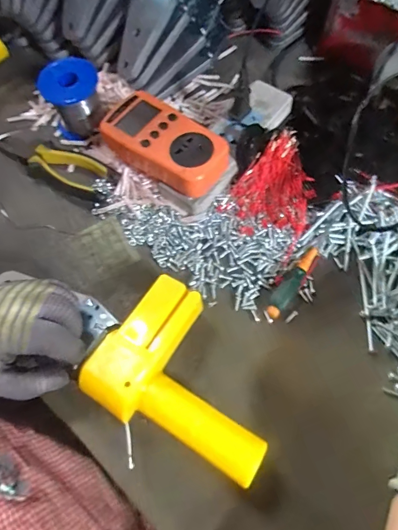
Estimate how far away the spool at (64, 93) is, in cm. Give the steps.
Edges: (78, 57), (78, 138)
Physical size ≈ 8.9 cm
Apparent size = 138 − 57 = 81 px
Focal length ≈ 370 px
Distance from the camera = focal length × physical size ÷ apparent size = 370 × 8.9 ÷ 81 = 40.7 cm
